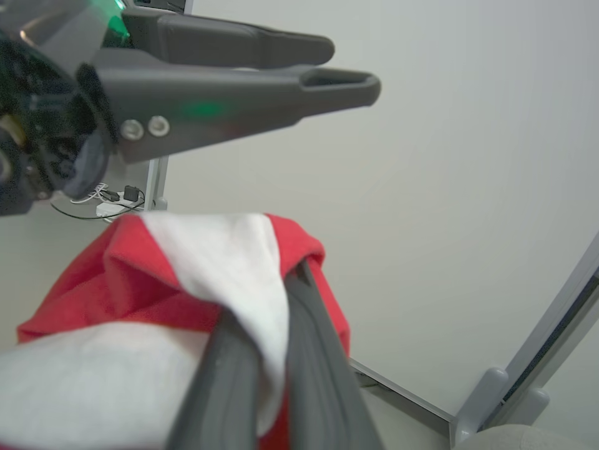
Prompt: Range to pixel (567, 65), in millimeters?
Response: 496 millimeters.

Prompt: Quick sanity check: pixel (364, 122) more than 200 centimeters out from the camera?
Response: No.

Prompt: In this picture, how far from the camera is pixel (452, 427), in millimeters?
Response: 698 millimeters.

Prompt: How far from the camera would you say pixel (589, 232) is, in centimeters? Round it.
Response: 54 centimeters.

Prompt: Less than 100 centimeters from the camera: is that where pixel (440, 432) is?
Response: Yes.

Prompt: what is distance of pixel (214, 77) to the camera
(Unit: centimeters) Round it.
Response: 9 centimeters.

